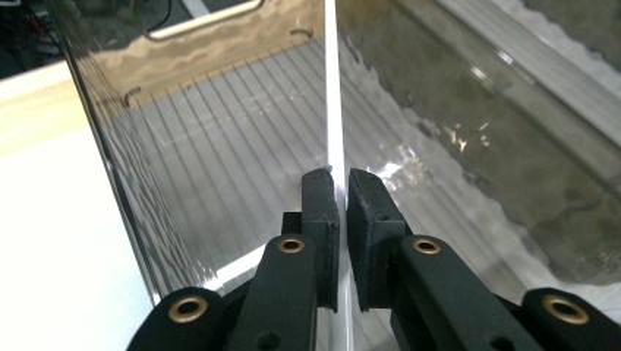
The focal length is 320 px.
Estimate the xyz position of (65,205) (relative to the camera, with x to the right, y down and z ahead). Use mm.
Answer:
(-143, 17, 184)

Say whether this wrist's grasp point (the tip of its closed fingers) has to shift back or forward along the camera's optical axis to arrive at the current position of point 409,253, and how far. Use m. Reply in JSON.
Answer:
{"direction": "back", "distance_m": 0.046}

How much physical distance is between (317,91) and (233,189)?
9.4 centimetres

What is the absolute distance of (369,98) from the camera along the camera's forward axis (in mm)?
227

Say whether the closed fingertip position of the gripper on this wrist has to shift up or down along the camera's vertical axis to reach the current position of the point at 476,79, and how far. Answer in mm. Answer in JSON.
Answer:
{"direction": "up", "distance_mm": 51}

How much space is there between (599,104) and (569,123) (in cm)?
15.3

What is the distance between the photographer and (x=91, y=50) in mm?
191

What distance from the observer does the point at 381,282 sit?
8.0 centimetres

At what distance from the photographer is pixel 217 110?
22.0 centimetres

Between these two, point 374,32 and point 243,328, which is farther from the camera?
point 374,32

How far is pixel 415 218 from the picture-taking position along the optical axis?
0.188 m

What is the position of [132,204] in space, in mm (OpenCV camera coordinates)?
(-63, 10, 112)

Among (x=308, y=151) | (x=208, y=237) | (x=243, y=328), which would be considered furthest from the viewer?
(x=308, y=151)

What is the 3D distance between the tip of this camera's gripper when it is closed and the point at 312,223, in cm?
3.6

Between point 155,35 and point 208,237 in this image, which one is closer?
point 208,237

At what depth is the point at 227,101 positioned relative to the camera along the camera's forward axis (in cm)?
22.3

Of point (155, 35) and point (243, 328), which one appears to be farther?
point (155, 35)

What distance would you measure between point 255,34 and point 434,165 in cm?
16.2

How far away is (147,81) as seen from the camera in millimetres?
222

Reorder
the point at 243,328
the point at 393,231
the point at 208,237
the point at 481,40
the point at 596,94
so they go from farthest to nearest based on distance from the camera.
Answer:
the point at 596,94, the point at 208,237, the point at 481,40, the point at 393,231, the point at 243,328

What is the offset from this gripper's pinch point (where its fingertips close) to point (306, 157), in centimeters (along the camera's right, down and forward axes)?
(-1.2, -1.9, 9.1)

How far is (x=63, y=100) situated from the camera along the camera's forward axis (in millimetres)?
217

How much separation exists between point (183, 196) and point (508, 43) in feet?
0.927

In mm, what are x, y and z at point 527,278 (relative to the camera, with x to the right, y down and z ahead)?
(121, 57, 176)

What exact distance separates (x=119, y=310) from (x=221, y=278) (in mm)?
52

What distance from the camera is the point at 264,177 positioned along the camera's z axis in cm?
19.7

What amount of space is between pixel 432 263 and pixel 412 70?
0.142 metres
